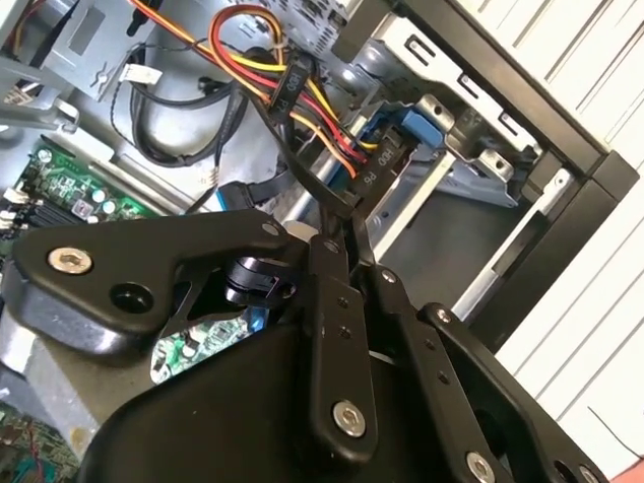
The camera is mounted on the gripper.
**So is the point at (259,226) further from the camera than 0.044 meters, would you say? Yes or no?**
yes

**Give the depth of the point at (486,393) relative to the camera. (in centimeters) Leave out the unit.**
9.8

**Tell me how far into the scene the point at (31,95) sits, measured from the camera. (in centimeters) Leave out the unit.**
24.3

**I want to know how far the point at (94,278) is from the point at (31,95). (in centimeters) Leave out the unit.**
24.2

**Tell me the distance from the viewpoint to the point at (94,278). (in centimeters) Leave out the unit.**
6.8

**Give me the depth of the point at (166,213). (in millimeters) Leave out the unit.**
303

